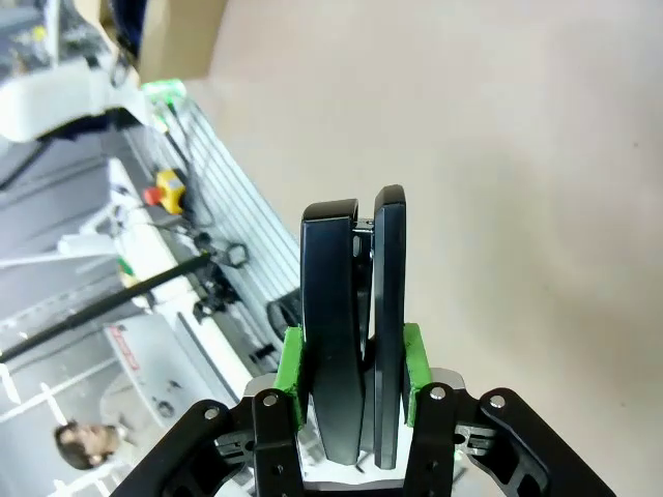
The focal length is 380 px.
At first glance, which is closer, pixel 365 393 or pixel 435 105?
pixel 365 393

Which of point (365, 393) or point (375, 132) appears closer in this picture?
point (365, 393)

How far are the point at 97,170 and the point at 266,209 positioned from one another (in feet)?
10.707

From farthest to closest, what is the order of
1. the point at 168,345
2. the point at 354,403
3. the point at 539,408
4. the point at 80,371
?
the point at 80,371 > the point at 168,345 > the point at 539,408 > the point at 354,403

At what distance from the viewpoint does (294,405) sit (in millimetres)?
111

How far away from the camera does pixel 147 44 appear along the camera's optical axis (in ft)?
0.930

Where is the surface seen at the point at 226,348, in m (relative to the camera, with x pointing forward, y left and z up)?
(0.818, 0.238, -0.208)

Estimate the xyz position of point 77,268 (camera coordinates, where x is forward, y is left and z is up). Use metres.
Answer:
(2.701, 2.159, -0.101)

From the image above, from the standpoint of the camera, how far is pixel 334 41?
0.242 m

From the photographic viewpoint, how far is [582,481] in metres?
0.063

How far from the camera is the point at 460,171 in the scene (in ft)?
0.708

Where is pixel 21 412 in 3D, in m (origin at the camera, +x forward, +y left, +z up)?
(1.778, 2.117, -1.065)

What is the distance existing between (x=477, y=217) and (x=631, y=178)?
0.325 feet

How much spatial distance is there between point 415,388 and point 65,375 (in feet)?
9.292

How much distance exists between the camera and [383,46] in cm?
21.7

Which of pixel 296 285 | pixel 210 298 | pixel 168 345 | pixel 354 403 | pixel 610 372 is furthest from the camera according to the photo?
pixel 168 345

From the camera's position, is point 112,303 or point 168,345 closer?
point 112,303

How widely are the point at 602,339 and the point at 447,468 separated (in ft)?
0.559

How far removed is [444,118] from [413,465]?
192mm

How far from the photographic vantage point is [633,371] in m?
0.169

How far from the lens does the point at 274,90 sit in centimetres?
30.7

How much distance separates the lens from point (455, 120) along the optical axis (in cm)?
20.5

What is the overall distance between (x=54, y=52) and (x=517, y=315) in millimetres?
2465
